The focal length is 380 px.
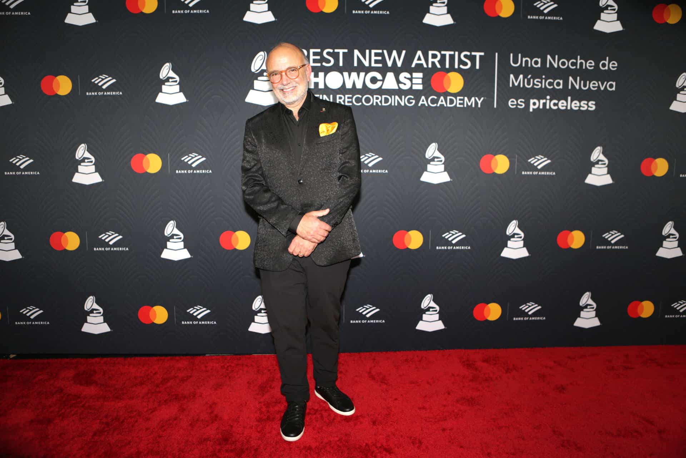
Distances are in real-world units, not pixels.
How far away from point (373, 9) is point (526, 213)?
1715 millimetres

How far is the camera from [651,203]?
266 centimetres

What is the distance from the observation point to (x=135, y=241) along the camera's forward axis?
8.52 ft

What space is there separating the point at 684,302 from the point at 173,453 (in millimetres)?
3449

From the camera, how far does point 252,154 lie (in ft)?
6.01

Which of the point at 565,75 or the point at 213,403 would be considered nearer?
the point at 213,403

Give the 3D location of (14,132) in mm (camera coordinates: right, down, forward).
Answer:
(-2173, -636, 2502)

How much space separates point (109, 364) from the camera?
8.33ft

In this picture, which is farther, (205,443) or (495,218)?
(495,218)

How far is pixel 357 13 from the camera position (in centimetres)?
244

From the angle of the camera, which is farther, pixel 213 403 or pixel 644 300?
pixel 644 300

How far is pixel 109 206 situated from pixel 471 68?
260 centimetres

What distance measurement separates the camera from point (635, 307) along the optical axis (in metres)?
2.76

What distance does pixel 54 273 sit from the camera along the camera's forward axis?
2.61 m

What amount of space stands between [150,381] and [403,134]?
7.36 ft

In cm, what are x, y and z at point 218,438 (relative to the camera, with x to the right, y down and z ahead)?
(-59, 100, 181)

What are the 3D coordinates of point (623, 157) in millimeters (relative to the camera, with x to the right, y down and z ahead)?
(1950, -495, 2631)

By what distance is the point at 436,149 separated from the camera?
2566 mm

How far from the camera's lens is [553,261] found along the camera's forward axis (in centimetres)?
270

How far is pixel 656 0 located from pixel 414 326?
272 centimetres

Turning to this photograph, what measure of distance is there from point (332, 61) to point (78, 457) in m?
2.51
